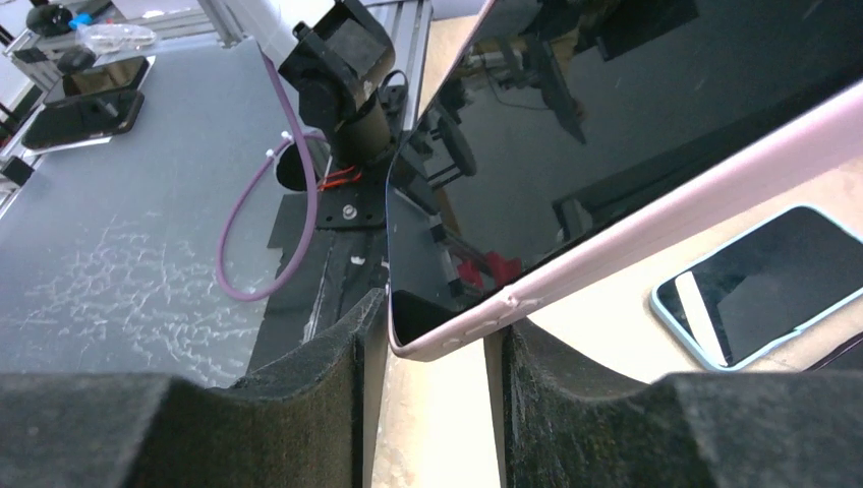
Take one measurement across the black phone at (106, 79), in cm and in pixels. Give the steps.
Real size ≈ 15.4 cm
Endpoints: (48, 93), (147, 70)
Size in pixels = √((147 − 48)² + (93 − 70)²) = 102 px
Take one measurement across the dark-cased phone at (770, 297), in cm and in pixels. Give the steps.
Real size ≈ 7.7 cm
Endpoints: (734, 238), (794, 335)
Size in pixels = √((794 − 734)² + (335 − 238)²) = 114 px
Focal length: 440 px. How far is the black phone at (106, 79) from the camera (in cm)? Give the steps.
Distance = focal length × real size ÷ size in pixels = 440 × 15.4 ÷ 102 = 66.4 cm
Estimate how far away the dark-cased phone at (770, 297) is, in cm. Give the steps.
Distance = focal length × real size ÷ size in pixels = 440 × 7.7 ÷ 114 = 29.7 cm
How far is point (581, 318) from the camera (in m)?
0.332
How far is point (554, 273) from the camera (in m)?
0.078
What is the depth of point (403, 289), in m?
0.134
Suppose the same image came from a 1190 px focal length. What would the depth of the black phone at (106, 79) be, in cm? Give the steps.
Distance = focal length × real size ÷ size in pixels = 1190 × 15.4 ÷ 102 = 179.7 cm
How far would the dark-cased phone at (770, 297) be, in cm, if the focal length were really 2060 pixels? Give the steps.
Distance = focal length × real size ÷ size in pixels = 2060 × 7.7 ÷ 114 = 139.1 cm
